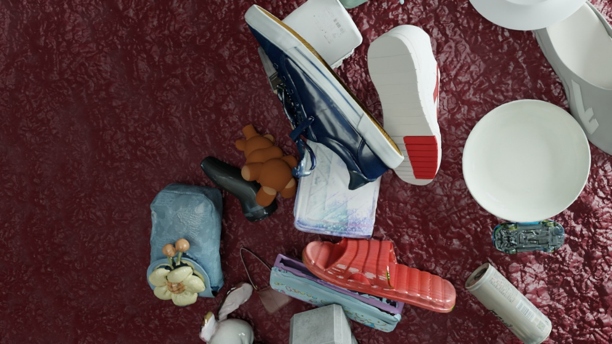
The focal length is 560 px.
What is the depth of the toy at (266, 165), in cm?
87.7
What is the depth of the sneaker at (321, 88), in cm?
78.1
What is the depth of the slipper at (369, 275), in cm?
86.5
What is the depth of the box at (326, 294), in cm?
88.7
